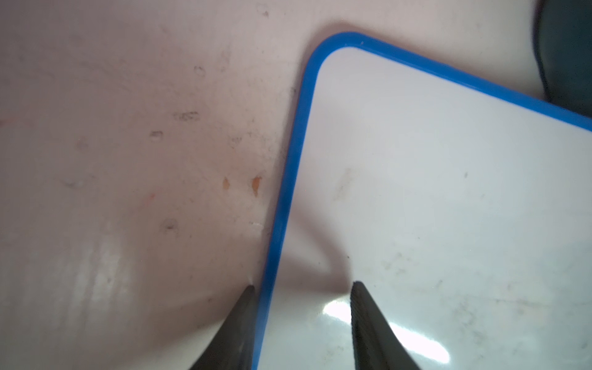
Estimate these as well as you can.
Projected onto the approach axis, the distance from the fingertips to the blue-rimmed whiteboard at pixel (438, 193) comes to 28 mm.
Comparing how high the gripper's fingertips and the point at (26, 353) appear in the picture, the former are higher.
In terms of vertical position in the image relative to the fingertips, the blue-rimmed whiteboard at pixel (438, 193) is further up.
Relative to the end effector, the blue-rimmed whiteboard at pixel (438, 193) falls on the right.
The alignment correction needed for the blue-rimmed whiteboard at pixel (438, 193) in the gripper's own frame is 71 mm right and 37 mm up.
